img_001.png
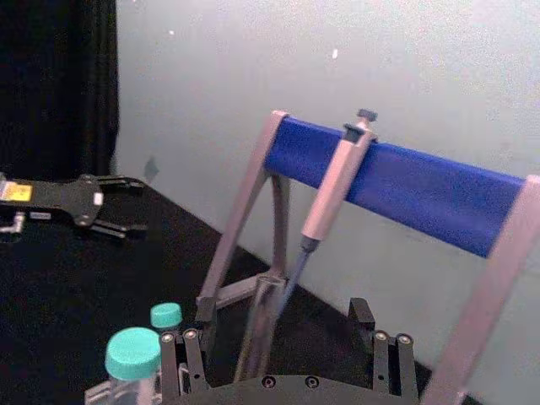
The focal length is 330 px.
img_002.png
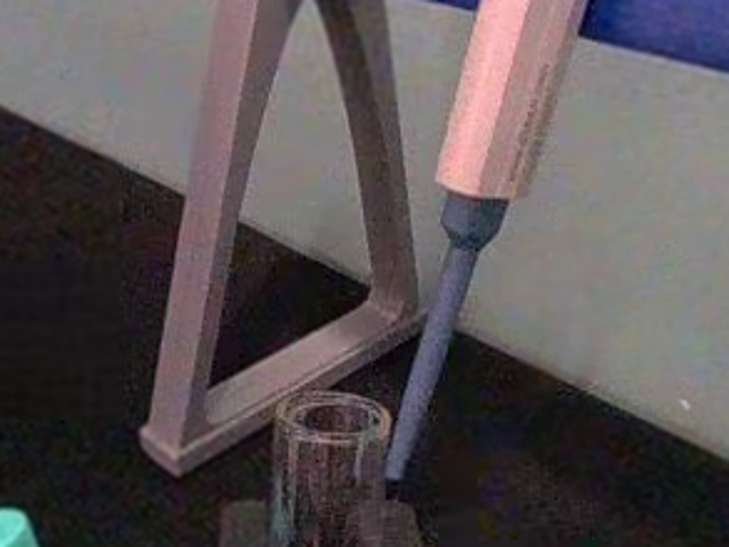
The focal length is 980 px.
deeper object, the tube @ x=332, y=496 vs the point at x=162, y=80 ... point at x=162, y=80
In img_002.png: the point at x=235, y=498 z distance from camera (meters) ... 0.398
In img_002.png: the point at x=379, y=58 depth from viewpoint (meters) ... 0.406
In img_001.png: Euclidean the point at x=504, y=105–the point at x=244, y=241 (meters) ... 0.455
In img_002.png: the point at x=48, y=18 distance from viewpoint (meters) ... 0.678
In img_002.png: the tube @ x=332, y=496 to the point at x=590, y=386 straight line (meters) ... 0.352
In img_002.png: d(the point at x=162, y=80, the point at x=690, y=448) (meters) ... 0.379
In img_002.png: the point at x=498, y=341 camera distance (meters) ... 0.501
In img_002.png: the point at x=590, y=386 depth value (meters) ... 0.475
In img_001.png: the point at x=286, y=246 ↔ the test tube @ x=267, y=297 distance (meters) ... 0.326
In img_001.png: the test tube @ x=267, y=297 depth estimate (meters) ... 0.204
